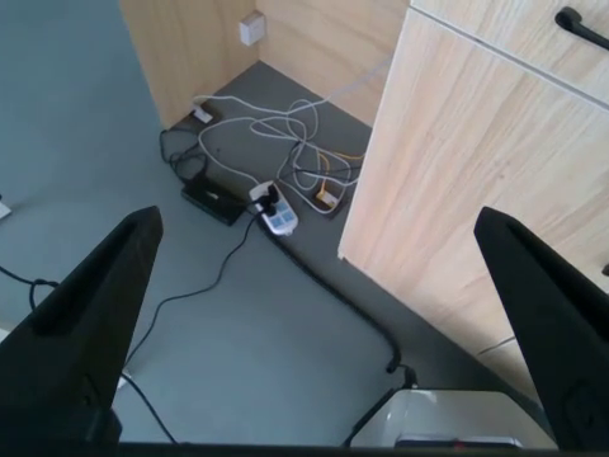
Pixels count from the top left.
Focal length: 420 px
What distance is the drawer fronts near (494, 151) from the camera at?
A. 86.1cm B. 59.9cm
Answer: B
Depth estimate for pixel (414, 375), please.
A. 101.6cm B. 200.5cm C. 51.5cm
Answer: A
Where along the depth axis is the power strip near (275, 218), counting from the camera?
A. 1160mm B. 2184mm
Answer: A
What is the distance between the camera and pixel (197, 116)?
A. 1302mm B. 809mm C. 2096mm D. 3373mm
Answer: A
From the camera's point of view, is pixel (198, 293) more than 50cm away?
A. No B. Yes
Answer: B
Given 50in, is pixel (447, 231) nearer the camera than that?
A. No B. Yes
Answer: B
